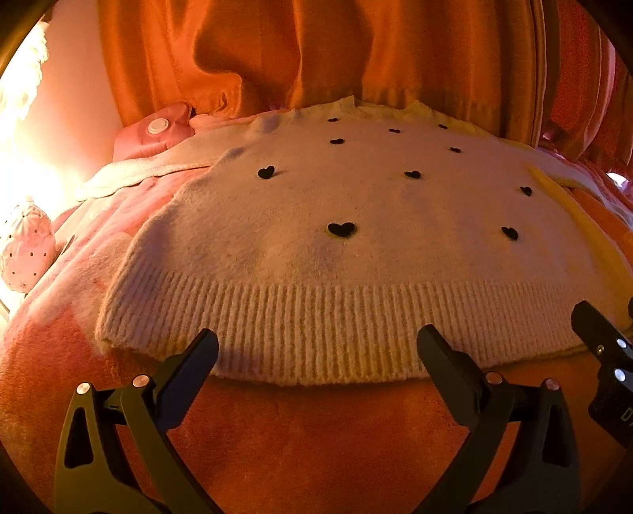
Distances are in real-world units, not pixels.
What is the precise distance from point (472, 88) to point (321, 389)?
0.593 m

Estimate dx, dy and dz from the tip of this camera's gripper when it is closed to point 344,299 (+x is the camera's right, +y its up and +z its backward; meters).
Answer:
(0.017, 0.012, -0.005)

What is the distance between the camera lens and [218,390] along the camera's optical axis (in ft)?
0.338

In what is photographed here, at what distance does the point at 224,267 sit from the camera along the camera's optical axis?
0.154 m

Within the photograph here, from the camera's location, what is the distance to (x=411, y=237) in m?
0.168

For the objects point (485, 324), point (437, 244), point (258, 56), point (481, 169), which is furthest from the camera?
point (258, 56)

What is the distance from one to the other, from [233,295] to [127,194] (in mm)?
313

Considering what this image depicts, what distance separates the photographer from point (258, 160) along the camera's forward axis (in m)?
0.280

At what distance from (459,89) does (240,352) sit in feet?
2.043

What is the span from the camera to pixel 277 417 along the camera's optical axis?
94 millimetres

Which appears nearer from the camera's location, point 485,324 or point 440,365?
point 440,365

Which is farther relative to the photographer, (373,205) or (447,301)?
(373,205)

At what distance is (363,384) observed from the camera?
0.104 meters

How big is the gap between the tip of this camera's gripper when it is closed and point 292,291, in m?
0.022

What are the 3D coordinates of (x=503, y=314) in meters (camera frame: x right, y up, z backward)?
(0.119, -0.036, -0.117)

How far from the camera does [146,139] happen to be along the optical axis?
1.355 ft

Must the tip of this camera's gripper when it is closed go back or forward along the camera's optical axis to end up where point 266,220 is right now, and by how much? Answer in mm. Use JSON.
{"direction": "forward", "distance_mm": 59}

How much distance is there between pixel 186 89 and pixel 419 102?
55.1 cm

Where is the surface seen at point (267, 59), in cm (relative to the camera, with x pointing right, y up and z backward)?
(-10.8, 45.4, -41.2)

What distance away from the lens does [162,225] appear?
0.182 m

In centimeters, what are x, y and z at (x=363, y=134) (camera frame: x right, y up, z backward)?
(7.5, 19.1, -33.8)

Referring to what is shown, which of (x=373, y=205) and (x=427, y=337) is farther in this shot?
(x=373, y=205)

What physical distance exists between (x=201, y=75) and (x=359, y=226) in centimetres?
54.1

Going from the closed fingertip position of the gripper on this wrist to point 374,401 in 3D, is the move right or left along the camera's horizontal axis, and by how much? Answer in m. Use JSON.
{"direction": "right", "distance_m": 0.028}

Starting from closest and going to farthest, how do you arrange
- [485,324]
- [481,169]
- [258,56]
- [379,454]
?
[379,454] < [485,324] < [481,169] < [258,56]

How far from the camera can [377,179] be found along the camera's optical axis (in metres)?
0.231

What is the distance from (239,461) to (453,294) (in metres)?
0.148
